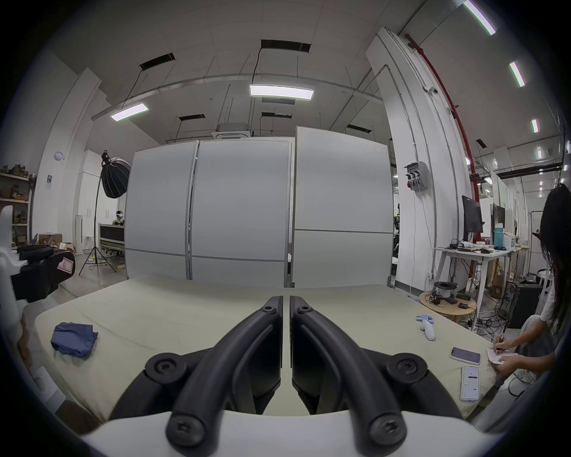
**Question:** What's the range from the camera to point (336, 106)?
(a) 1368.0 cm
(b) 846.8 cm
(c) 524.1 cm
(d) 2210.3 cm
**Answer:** c

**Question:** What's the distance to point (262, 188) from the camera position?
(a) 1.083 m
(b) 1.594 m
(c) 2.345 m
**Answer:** b

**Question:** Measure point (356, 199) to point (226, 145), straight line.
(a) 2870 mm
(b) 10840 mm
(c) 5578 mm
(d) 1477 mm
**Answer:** d

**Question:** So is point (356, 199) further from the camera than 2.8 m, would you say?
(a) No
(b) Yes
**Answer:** a

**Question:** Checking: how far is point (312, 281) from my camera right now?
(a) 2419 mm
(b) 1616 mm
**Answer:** b

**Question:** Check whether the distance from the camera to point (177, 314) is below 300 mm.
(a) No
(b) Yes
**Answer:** a

